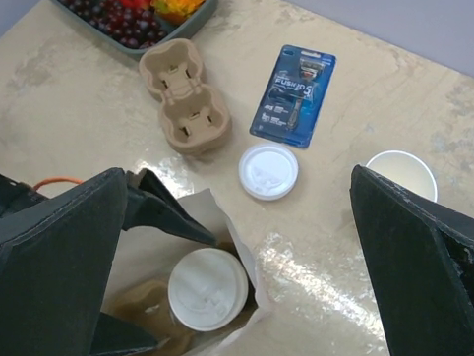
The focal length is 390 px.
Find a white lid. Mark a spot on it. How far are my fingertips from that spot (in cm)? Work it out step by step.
Where the fingertips would meet: pixel (237, 175), depth: about 14.9 cm
White lid: pixel (207, 289), depth: about 42.9 cm
Forward = object depth - fingertip depth = 42.9 - 14.9 = 28.0 cm
Right of the fingertips: about -3.5 cm
Down from the fingertips: about 16.1 cm
Total distance = sqrt(forward^2 + right^2 + down^2) = sqrt(28.0^2 + (-3.5)^2 + 16.1^2) = 32.5 cm
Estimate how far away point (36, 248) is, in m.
0.084
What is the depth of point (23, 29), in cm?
83.9
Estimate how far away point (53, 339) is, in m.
0.092
